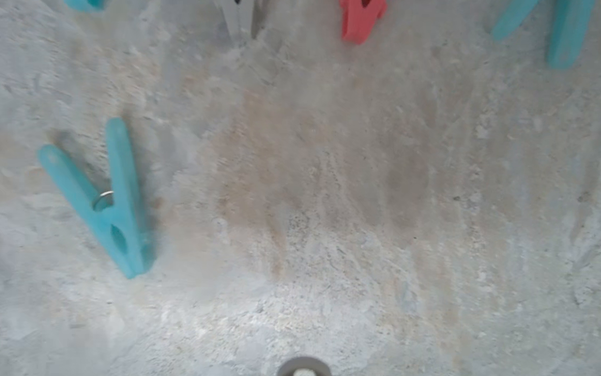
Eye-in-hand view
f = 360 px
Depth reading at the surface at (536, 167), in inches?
The camera is 6.0 inches from the surface at (536, 167).
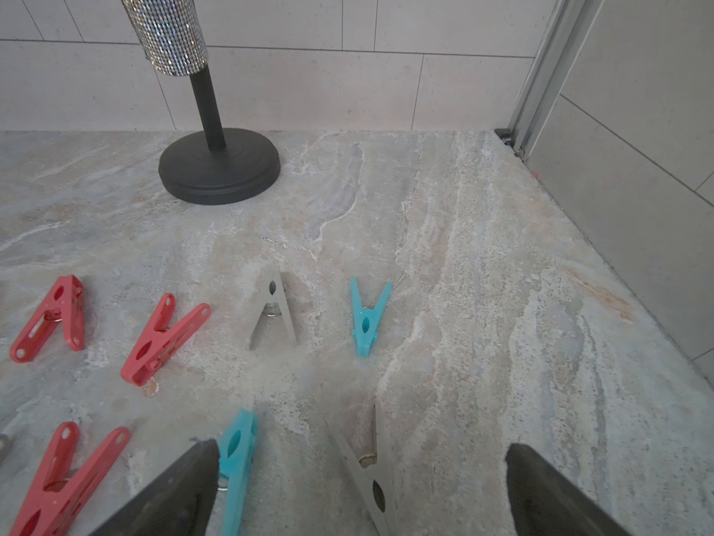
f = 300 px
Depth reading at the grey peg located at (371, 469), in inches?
The camera is 5.4 inches from the grey peg located at (371, 469).
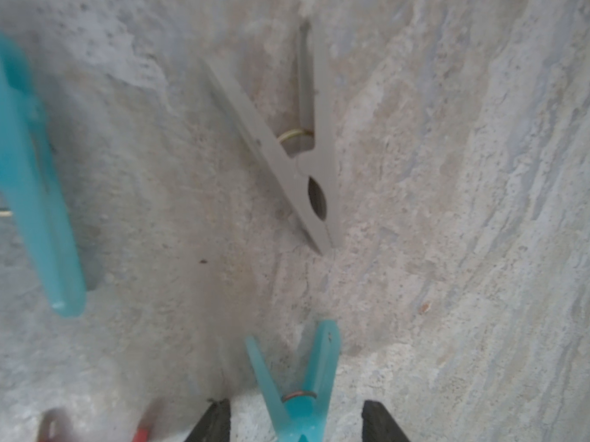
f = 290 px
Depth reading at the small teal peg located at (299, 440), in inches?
The camera is 3.6 inches from the small teal peg located at (299, 440).
